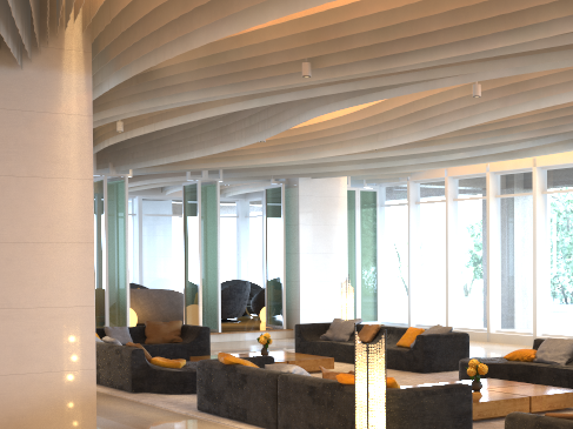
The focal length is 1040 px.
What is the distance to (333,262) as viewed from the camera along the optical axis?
917 inches

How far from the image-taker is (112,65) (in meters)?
10.9

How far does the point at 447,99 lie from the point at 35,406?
645 cm

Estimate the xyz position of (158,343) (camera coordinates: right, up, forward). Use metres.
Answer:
(-2.14, -2.19, 17.88)

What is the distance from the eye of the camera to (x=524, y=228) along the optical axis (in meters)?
20.5

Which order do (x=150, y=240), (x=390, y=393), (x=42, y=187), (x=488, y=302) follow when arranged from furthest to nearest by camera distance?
(x=150, y=240) > (x=488, y=302) > (x=42, y=187) > (x=390, y=393)

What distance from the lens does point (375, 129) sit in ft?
53.4

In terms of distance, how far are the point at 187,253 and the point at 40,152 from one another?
12394 mm

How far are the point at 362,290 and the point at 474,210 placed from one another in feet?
12.3

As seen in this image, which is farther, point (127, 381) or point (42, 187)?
point (127, 381)

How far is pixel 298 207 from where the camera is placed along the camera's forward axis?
23.0m

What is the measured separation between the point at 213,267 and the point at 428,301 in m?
4.83

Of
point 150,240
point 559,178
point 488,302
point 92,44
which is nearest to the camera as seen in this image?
point 92,44

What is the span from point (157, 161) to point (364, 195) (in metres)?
6.08

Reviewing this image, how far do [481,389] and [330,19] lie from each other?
4.51 metres

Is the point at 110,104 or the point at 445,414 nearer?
the point at 445,414

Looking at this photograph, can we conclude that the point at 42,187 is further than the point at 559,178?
No

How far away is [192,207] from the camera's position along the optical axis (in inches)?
885

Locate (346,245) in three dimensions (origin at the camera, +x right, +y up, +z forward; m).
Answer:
(1.35, -0.69, 23.48)

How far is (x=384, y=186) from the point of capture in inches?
970

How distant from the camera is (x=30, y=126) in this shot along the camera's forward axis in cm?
1037

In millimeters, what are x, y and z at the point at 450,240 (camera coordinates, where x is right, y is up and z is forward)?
(3518, -551, 22279)

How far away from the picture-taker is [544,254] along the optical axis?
19943 mm
